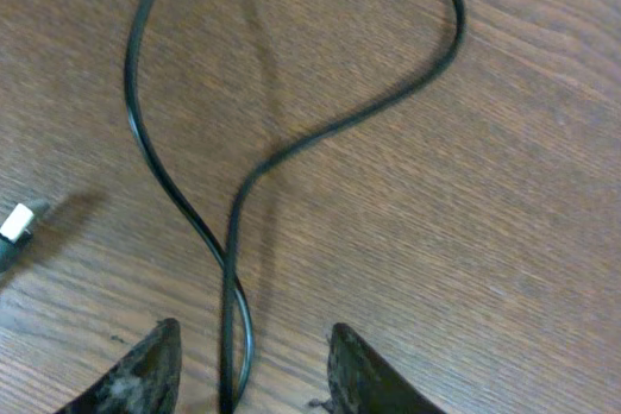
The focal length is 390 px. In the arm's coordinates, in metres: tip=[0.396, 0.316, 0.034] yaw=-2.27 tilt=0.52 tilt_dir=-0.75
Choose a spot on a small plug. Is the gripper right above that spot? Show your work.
Small plug: at (6, 243)
Going straight down, the gripper lands at: (254, 307)
Error right in the picture ≈ -0.083 m
Error up in the picture ≈ 0.022 m
Picture right, in the arm's axes = (cos(yaw), sin(yaw)) = (cos(-2.27), sin(-2.27)) = (-0.644, -0.765)
Picture up, in the arm's axes = (-sin(yaw), cos(yaw)) = (0.765, -0.644)
Move = error right * picture right + error up * picture up = -0.083 * (-0.644, -0.765) + 0.022 * (0.765, -0.644) = (0.070, 0.049) m
Target = tip + move = (0.396, 0.316) + (0.070, 0.049) = (0.466, 0.365) m
Distance to move = sqrt(0.070^2 + 0.049^2) = 0.085 m
Lined up (within 0.02 m)? 0.085 >= 0.02, so no
